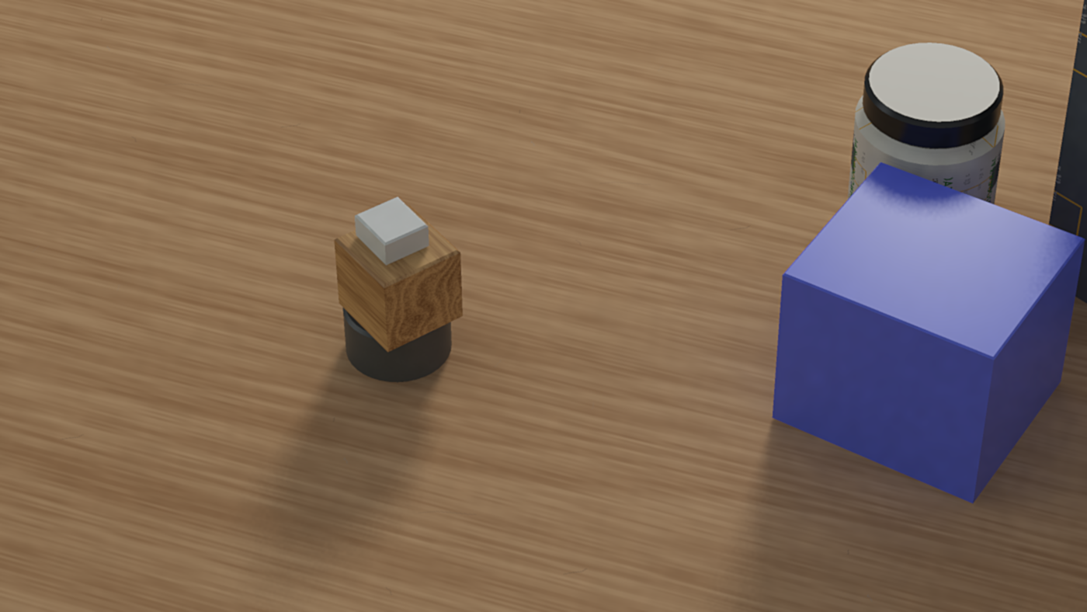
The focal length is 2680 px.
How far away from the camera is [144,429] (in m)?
1.141

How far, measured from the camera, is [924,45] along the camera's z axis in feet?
3.828

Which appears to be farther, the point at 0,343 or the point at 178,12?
the point at 178,12

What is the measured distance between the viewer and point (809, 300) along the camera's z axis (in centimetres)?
108.8

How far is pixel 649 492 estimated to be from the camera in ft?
3.645

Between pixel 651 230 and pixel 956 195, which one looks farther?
pixel 651 230

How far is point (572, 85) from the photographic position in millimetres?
1317

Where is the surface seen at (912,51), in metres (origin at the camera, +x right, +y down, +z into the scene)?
(0.160, -0.110, 1.164)

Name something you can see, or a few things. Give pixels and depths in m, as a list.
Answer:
- block (391, 231): 1.116 m

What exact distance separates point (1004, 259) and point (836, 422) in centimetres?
9.8

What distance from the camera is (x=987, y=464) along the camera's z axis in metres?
1.101

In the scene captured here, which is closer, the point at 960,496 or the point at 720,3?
the point at 960,496

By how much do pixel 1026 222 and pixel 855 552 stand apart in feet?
0.510

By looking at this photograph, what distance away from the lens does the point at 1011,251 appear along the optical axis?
1.097 m

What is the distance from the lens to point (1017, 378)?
1.092 meters

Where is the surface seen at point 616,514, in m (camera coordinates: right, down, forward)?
(0.030, 0.086, 1.102)

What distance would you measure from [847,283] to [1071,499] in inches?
5.22

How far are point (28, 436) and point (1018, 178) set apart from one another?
47.4cm
